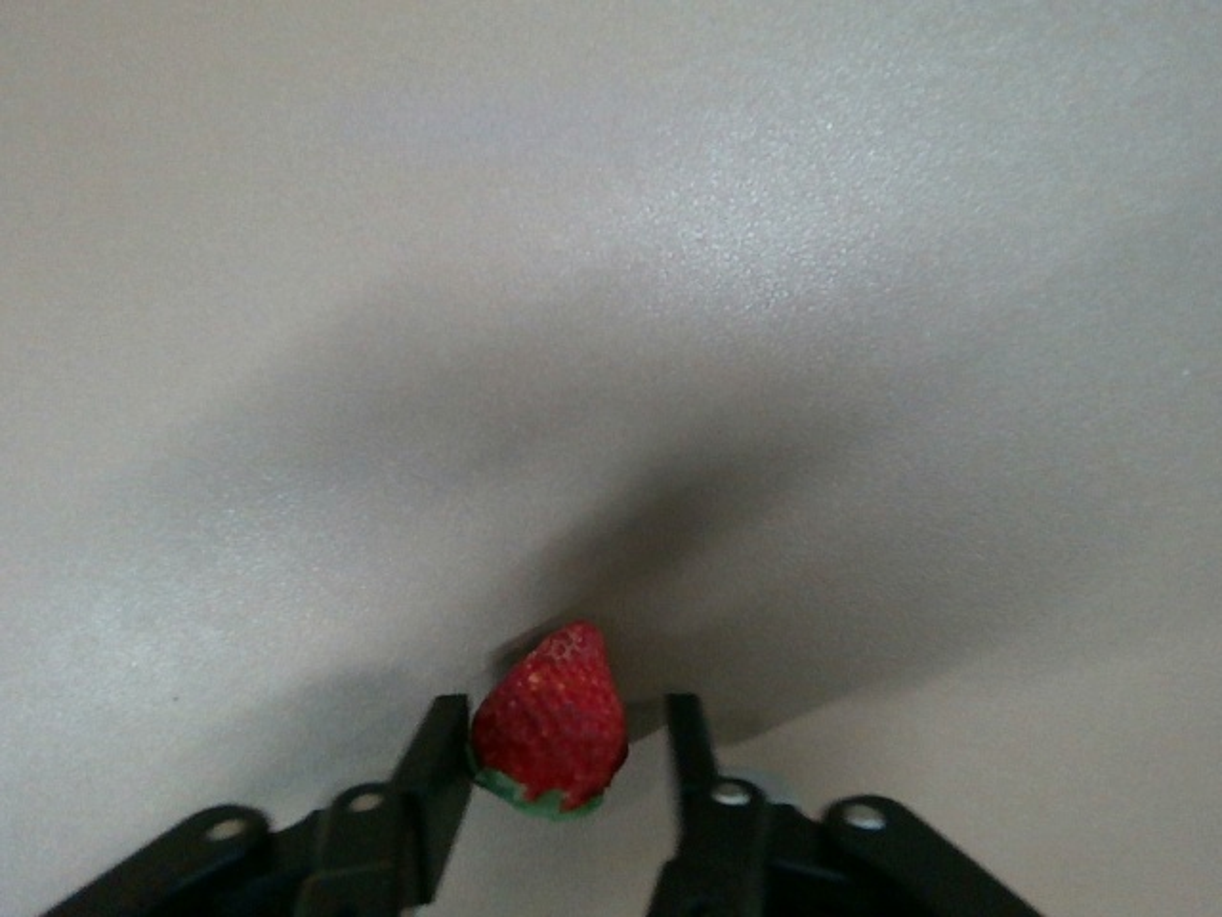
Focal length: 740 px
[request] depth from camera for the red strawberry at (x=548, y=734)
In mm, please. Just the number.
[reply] 141
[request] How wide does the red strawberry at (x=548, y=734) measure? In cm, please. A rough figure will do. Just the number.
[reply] 3
